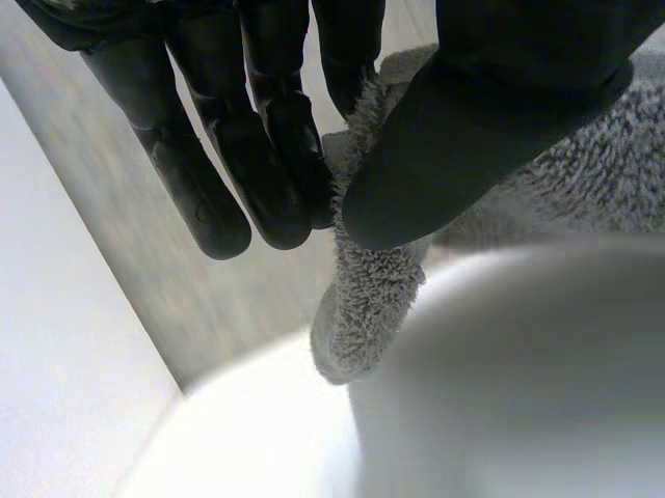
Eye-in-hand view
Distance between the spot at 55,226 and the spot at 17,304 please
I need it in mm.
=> about 147 mm
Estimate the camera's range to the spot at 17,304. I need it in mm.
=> about 418 mm
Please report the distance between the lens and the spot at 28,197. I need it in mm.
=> about 506 mm
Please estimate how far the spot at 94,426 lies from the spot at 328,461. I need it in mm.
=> about 281 mm
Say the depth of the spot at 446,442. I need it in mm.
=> about 280 mm
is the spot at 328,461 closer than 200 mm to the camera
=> no
